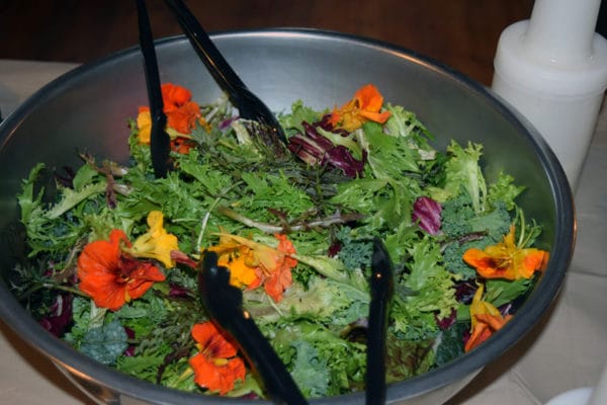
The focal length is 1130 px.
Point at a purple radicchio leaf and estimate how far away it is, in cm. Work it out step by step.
Location: (325, 151)
Edge pixels: (292, 136), (362, 169)
Apparent size = √((362 − 292)² + (169 − 136)²) = 77 px
True size ≈ 6.0 cm
Depth = focal length × true size ÷ apparent size = 1130 × 6.0 ÷ 77 = 88.1 cm
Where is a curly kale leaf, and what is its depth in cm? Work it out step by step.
Location: (105, 342)
Edge pixels: (82, 351), (125, 333)
Apparent size = √((125 − 82)² + (351 − 333)²) = 47 px
True size ≈ 3.2 cm
Depth = focal length × true size ÷ apparent size = 1130 × 3.2 ÷ 47 = 76.9 cm
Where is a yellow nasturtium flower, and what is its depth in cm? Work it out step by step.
Location: (156, 241)
Edge pixels: (152, 211), (167, 267)
Apparent size = √((167 − 152)² + (267 − 211)²) = 58 px
True size ≈ 4.1 cm
Depth = focal length × true size ÷ apparent size = 1130 × 4.1 ÷ 58 = 79.9 cm
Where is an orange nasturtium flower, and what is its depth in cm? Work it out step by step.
Location: (257, 263)
Edge pixels: (210, 247), (290, 274)
Apparent size = √((290 − 210)² + (274 − 247)²) = 84 px
True size ≈ 5.8 cm
Depth = focal length × true size ÷ apparent size = 1130 × 5.8 ÷ 84 = 78.0 cm
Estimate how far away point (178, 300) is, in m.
0.786
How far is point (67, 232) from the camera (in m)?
0.864
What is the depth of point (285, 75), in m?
0.980
